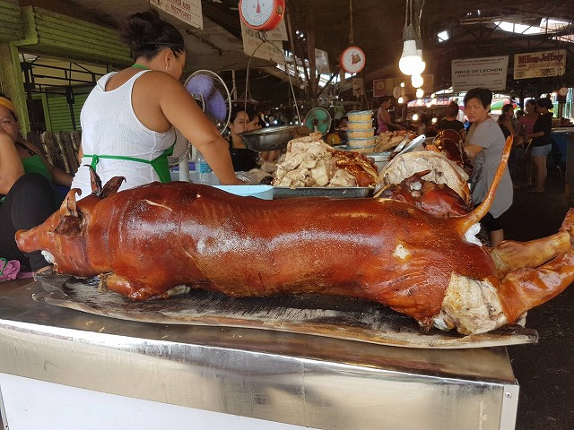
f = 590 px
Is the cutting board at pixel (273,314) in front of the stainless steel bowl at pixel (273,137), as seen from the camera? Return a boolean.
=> true
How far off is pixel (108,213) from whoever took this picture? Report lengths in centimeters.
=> 153.2 cm
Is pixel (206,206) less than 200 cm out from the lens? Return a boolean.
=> true
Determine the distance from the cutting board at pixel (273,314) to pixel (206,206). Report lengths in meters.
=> 0.325 m
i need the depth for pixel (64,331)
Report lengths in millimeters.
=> 1488 mm
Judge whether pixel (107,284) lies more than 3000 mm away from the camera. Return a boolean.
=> false
